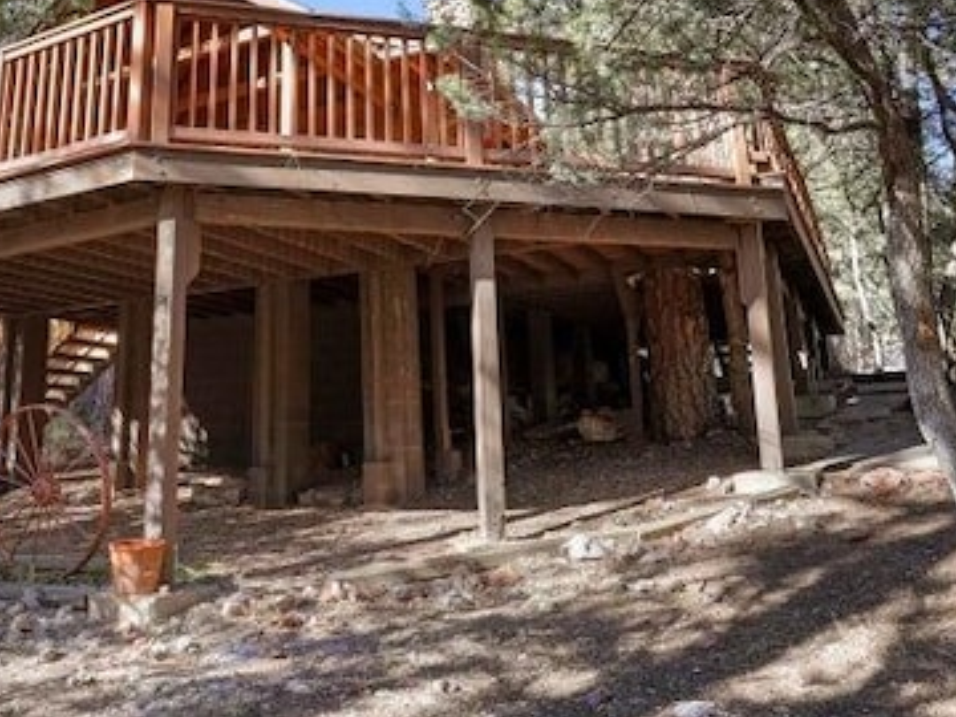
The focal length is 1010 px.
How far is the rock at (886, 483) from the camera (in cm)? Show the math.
Edge pixels: (859, 481), (912, 481)
Actual span ≈ 37.7 cm
Apparent span = 912 - 859 = 53 px
Distance = focal length * actual span / apparent span = 1010 * 37.7 / 53 = 718.4 cm
